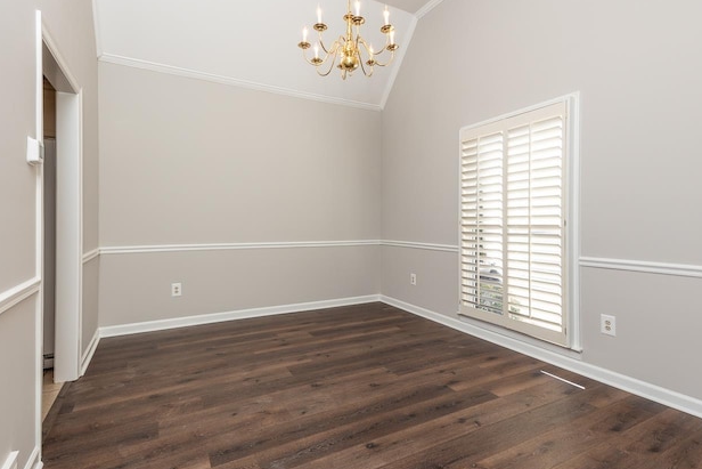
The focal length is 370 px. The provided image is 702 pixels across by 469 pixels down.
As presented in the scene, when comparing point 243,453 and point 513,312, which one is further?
point 513,312

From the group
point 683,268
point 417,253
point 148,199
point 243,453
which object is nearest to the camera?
point 243,453

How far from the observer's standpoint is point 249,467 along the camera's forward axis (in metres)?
1.63

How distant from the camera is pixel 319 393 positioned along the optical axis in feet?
7.73

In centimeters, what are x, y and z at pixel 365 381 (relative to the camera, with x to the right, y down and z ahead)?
(10, 101, 252)

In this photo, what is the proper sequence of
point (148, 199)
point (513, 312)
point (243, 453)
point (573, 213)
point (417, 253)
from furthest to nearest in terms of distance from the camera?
point (417, 253), point (148, 199), point (513, 312), point (573, 213), point (243, 453)

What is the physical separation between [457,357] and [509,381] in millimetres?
504

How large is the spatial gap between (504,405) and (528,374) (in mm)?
568

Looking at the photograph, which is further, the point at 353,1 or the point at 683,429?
the point at 353,1

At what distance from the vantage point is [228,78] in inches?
155

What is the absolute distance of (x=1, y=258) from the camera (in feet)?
4.31

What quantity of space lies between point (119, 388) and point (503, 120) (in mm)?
3515

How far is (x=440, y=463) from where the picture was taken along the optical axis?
5.41ft

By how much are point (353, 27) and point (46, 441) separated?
418 centimetres

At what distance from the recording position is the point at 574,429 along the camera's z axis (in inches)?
75.6

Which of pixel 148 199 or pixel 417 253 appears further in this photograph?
pixel 417 253

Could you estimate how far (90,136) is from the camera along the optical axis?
9.94ft

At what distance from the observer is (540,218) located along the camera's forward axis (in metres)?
2.82

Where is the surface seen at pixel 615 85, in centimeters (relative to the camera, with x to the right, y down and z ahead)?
(172, -97, 239)

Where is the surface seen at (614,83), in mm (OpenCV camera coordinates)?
(1719, -980, 2400)

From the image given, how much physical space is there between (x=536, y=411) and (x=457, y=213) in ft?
6.49

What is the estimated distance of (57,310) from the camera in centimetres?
249

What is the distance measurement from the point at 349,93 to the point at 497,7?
6.33 feet
